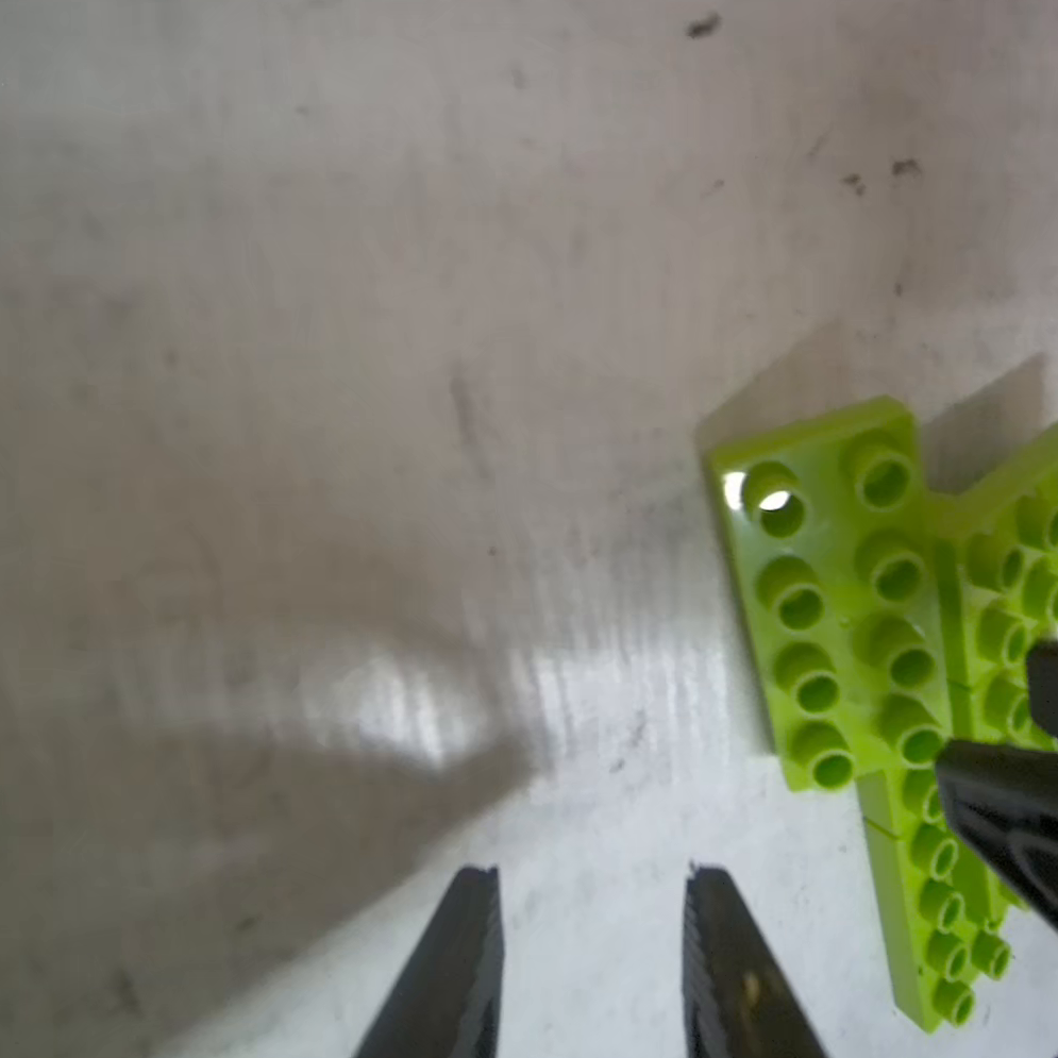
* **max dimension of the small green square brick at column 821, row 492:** 6.6cm
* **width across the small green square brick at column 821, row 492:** 3.3cm
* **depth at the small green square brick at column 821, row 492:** 11.7cm
